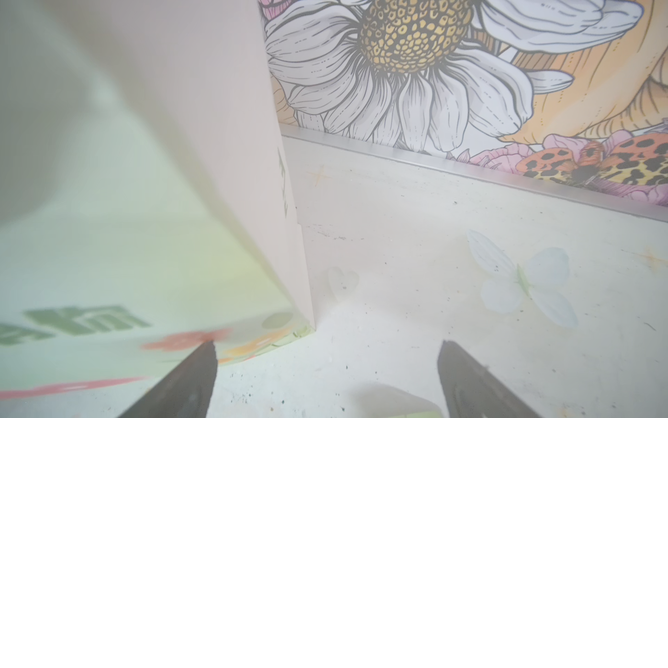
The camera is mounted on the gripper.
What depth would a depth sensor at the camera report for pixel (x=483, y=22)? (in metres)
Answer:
0.211 m
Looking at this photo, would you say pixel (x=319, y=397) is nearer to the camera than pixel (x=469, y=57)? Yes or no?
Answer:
yes
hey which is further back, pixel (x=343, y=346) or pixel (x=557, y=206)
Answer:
pixel (x=557, y=206)
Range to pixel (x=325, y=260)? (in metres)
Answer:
0.258 m
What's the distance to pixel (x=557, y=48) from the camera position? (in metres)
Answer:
0.211 m
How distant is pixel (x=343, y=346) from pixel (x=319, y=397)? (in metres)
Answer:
0.043 m
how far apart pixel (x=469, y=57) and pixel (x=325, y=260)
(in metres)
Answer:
0.244 m
